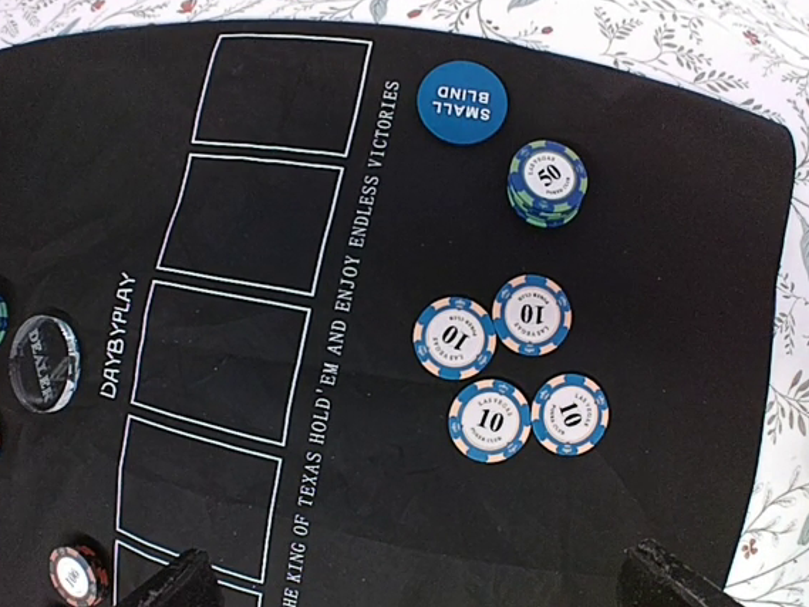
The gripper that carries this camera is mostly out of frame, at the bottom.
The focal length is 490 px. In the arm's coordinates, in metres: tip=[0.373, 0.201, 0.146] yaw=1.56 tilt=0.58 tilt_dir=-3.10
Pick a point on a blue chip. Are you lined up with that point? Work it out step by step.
Blue chip: at (462, 100)
Going straight down, the gripper lands at: (428, 479)
Gap right in the image ≈ 0.024 m
Gap up in the image ≈ 0.194 m
Image right, in the arm's axes = (cos(yaw), sin(yaw)) = (cos(1.56), sin(1.56)) = (0.011, 1.000)
Image up, in the arm's axes = (-sin(yaw), cos(yaw)) = (-1.000, 0.011)
Move = gap right * image right + gap up * image up = 0.024 * (0.011, 1.000) + 0.194 * (-1.000, 0.011) = (-0.194, 0.026) m
New position = tip + move = (0.373, 0.201) + (-0.194, 0.026) = (0.179, 0.227) m
Length of the move = sqrt((-0.194)^2 + 0.026^2) = 0.196 m
Lined up (within 0.02 m)? 0.196 >= 0.02, so no
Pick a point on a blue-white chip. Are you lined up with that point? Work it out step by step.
Blue-white chip: at (570, 408)
Going straight down, the gripper lands at: (428, 479)
Gap right in the image ≈ 0.070 m
Gap up in the image ≈ 0.032 m
Image right, in the arm's axes = (cos(yaw), sin(yaw)) = (cos(1.56), sin(1.56)) = (0.011, 1.000)
Image up, in the arm's axes = (-sin(yaw), cos(yaw)) = (-1.000, 0.011)
Move = gap right * image right + gap up * image up = 0.070 * (0.011, 1.000) + 0.032 * (-1.000, 0.011) = (-0.031, 0.070) m
New position = tip + move = (0.373, 0.201) + (-0.031, 0.070) = (0.342, 0.271) m
Length of the move = sqrt((-0.031)^2 + 0.070^2) = 0.077 m
Lined up (within 0.02 m)? 0.077 >= 0.02, so no
